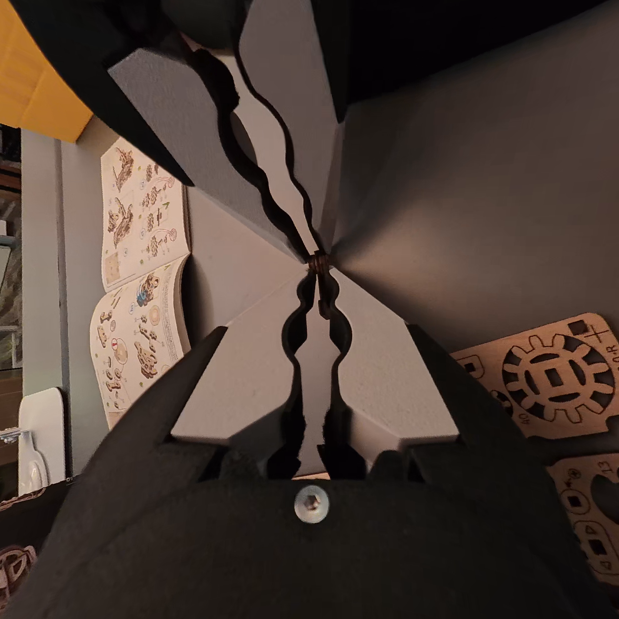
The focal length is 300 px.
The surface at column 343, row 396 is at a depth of 7 centimetres.
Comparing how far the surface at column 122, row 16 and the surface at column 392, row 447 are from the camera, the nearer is the surface at column 392, row 447.
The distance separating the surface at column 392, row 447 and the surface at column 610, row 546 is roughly 9 centimetres.
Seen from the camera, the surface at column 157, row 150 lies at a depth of 11 centimetres.
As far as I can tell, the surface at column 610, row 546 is 9 centimetres from the camera.
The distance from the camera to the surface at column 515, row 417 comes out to 11 centimetres.
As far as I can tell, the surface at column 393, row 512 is 5 centimetres from the camera.
